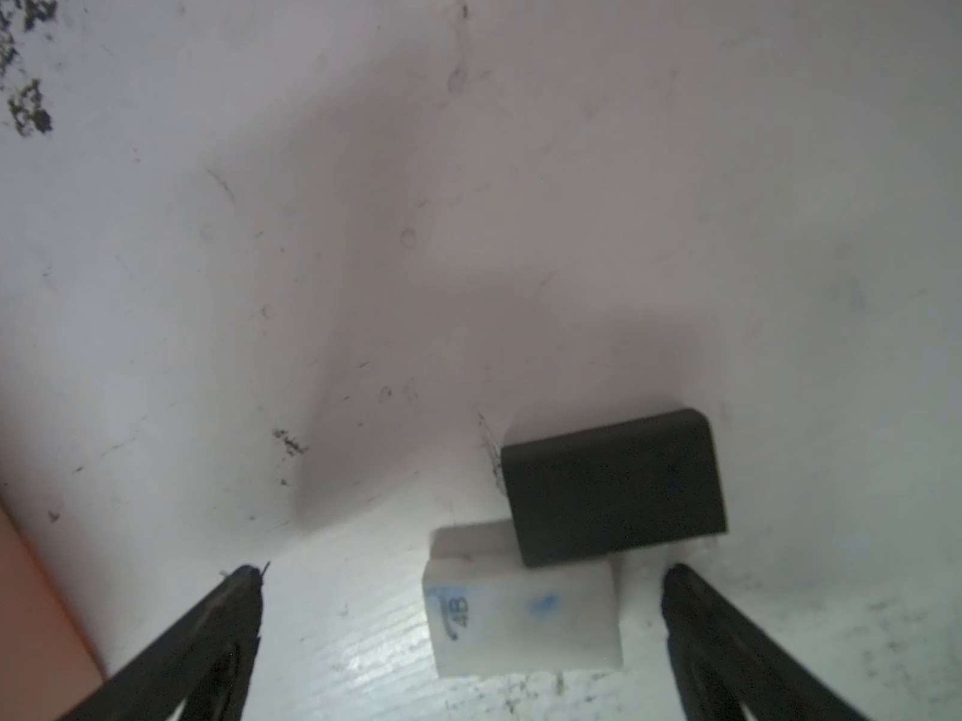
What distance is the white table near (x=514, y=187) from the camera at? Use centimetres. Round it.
9 cm.
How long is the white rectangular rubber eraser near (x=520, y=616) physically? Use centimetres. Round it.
4 cm.
